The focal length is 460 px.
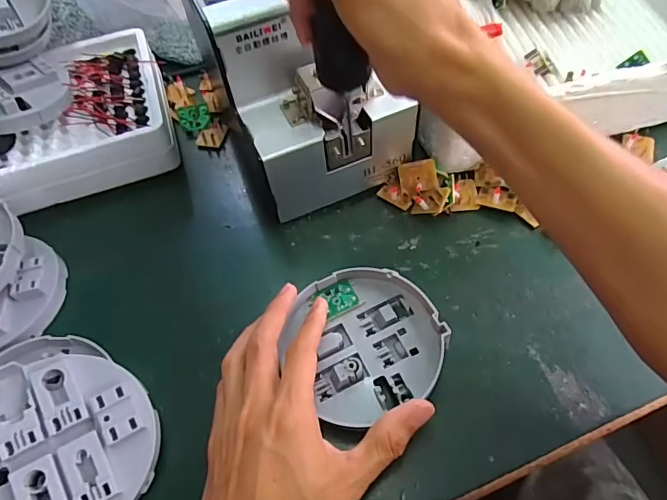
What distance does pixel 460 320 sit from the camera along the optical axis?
0.324 metres

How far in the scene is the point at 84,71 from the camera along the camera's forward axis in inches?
17.06

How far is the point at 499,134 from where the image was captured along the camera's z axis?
0.220 metres

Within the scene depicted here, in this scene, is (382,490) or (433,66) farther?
(382,490)

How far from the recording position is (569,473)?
1.602 ft

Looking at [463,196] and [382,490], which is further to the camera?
[463,196]

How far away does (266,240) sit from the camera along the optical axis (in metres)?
0.377

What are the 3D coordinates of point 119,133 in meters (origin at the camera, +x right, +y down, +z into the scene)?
(-0.177, -0.097, 0.390)

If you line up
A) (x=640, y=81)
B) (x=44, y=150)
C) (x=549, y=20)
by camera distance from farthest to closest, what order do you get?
(x=549, y=20)
(x=44, y=150)
(x=640, y=81)

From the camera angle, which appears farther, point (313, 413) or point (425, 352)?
point (425, 352)

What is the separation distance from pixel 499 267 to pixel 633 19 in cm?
30.1

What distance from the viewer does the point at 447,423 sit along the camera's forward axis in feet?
0.947

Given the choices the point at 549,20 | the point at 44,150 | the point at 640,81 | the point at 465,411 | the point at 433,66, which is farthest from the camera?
the point at 549,20

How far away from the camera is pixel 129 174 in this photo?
1.319 ft

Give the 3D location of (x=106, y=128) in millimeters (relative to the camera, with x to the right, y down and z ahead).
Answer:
(-190, -102, 393)

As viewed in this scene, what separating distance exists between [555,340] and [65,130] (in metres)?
0.426

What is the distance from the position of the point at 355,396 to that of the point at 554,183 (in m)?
0.171

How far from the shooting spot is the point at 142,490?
0.887 ft

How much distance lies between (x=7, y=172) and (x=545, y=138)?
1.242 ft

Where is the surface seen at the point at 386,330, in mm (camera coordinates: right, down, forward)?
(36, 54, 310)

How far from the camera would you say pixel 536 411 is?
0.942 feet

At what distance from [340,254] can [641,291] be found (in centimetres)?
20.4

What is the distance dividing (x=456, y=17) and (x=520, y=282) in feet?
0.653
